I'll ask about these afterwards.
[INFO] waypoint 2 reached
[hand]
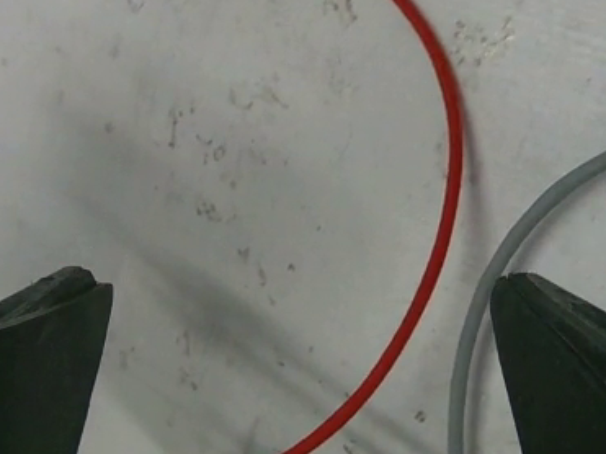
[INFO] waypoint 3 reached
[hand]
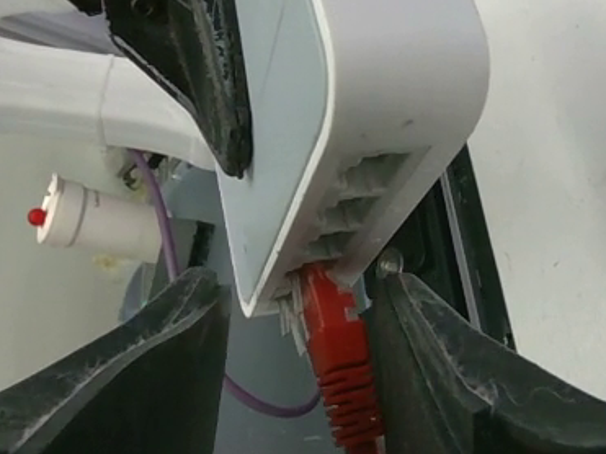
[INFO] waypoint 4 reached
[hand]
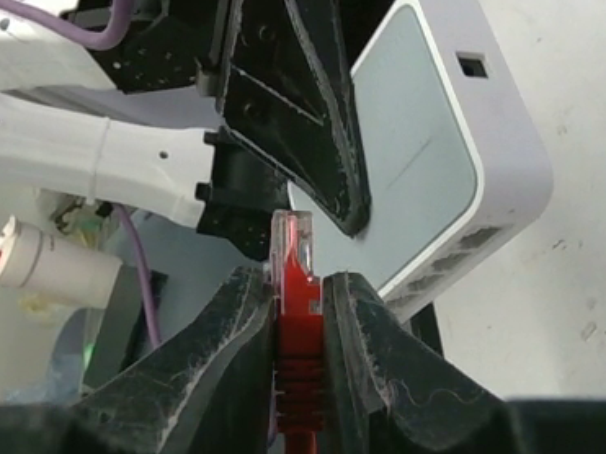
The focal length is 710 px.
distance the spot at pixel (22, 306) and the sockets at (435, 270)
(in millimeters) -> Approximately 2562 mm.
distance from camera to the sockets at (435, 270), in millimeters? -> Approximately 200 mm.
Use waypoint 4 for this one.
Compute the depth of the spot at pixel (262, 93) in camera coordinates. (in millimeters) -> Approximately 258 mm.
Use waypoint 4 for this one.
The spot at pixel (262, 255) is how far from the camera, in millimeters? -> Approximately 578 mm.
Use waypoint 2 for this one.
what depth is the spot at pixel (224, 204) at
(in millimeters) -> Approximately 383 mm.
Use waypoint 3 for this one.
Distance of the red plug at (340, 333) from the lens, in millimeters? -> Approximately 132 mm.
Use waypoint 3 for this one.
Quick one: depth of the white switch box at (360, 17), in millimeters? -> Approximately 88 mm.
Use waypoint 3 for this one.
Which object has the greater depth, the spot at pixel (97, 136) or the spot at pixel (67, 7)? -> The spot at pixel (97, 136).
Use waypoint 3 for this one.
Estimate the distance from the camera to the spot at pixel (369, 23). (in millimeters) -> Approximately 88 mm.
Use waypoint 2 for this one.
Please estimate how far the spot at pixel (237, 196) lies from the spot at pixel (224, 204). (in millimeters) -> Approximately 11 mm.
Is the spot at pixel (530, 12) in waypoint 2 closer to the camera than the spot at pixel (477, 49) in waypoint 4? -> Nope.
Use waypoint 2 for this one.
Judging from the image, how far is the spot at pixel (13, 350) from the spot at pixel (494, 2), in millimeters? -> Approximately 237 mm.
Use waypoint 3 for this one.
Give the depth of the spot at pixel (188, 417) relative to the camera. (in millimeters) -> Approximately 106 mm.
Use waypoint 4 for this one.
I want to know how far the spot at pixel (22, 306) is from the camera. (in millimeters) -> Approximately 2531 mm.
